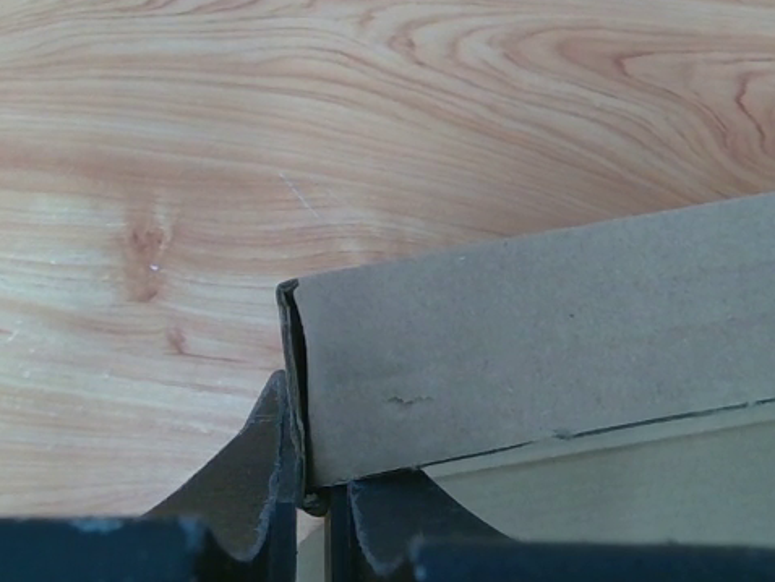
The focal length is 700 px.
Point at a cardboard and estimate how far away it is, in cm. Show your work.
Pixel: (568, 333)
Edges: (633, 218), (670, 415)
Apparent span = sqrt((670 - 633)^2 + (415 - 218)^2) = 200 px
True span ≈ 3.1 cm
Distance from the camera = focal length * true span / apparent span = 700 * 3.1 / 200 = 10.8 cm
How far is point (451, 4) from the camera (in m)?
0.241
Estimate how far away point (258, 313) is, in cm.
23.0
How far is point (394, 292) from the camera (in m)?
0.107
